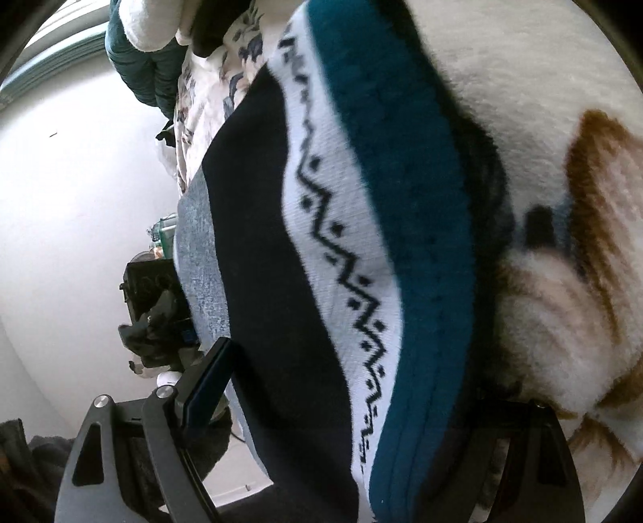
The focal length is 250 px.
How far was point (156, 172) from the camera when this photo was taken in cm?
144.9

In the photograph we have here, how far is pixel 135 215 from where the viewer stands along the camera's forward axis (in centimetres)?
143.1

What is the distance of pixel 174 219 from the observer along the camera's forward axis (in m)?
1.603

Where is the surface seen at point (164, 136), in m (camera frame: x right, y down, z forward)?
(-1.096, -0.951, 1.284)

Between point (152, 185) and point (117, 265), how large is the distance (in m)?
0.663

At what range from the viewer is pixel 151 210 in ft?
4.931

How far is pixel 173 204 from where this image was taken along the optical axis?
159.1 cm

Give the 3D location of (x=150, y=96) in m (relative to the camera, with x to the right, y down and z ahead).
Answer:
(-0.555, -0.574, 0.504)

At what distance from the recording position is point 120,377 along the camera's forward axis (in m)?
1.328

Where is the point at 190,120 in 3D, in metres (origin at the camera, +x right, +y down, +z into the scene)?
(-0.247, -0.290, 0.355)

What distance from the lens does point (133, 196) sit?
54.55 inches

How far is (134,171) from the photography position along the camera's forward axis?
1.339 meters

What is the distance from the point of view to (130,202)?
1385mm
